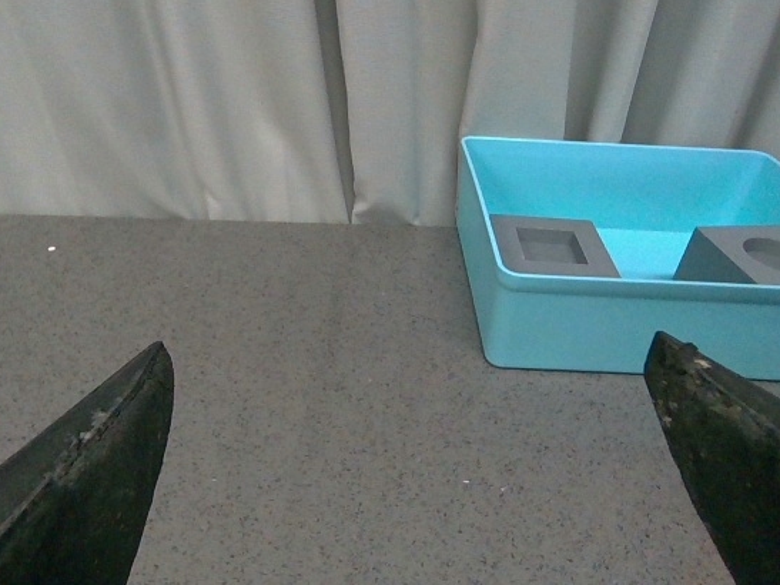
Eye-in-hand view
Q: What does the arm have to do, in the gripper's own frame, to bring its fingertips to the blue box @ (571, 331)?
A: 0.160 m right; 0.201 m down; 0.263 m forward.
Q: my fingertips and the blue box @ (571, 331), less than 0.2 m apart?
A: No.
